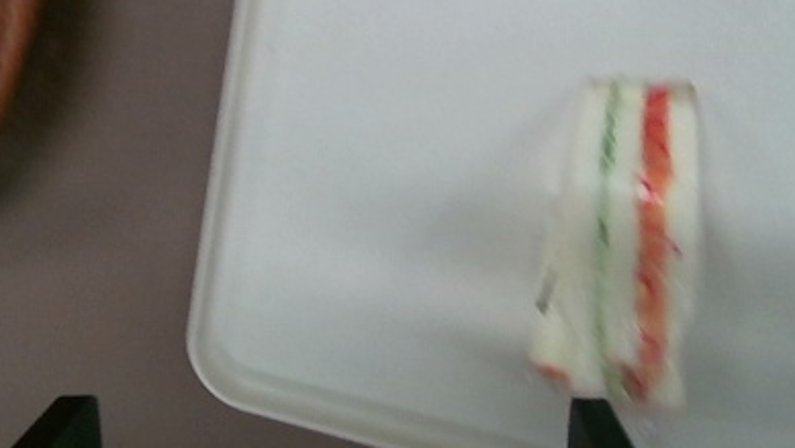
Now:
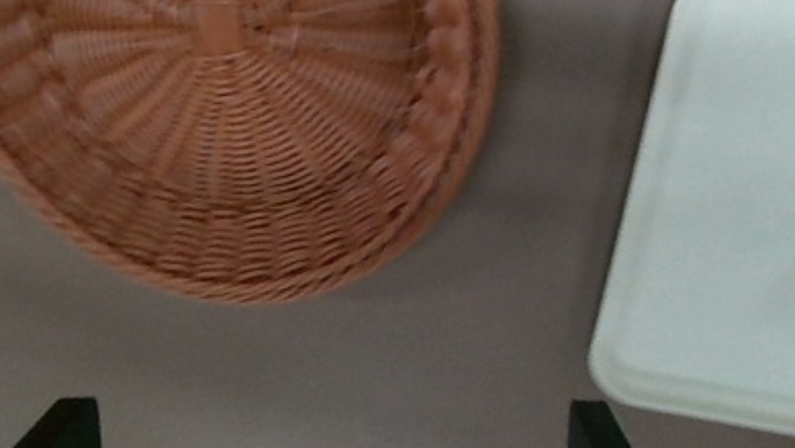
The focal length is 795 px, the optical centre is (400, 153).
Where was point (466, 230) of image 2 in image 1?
[67, 189]
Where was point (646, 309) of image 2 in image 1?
[252, 293]
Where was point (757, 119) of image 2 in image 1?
[348, 69]
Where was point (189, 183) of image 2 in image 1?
out of view
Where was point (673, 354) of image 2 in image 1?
[284, 352]
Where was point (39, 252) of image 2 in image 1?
out of view
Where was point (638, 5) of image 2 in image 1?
out of view
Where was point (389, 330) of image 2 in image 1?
out of view
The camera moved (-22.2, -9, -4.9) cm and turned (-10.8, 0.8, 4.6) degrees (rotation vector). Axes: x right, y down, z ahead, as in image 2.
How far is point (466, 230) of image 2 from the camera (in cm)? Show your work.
In image 1: (67, 189)
Lens distortion: small
Corrected for the turn = (67, 189) rotated by (10.8, -0.8, -4.6) degrees = (50, 66)
Parallax in x = 50 - 466 = -416 px
Pixels from centre = 50 - 400 = -350 px
Depth = (focal length * move right - pixels from centre * move ahead) / parallax = (795 * (-22.2) - (-350) * (-4.9)) / (-416) = (-17649 - 1715) / (-416) = -19364 / (-416) = 46.5 cm
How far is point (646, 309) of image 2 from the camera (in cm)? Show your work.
In image 1: (252, 293)
Lens distortion: small
Corrected for the turn = (252, 293) rotated by (10.8, -0.8, -4.6) degrees = (249, 154)
Parallax in x = 249 - 646 = -397 px
Pixels from centre = 249 - 400 = -151 px
Depth = (focal length * move right - pixels from centre * move ahead) / parallax = (795 * (-22.2) - (-151) * (-4.9)) / (-397) = (-17649 - 739.9) / (-397) = -18388.9 / (-397) = 46.3 cm
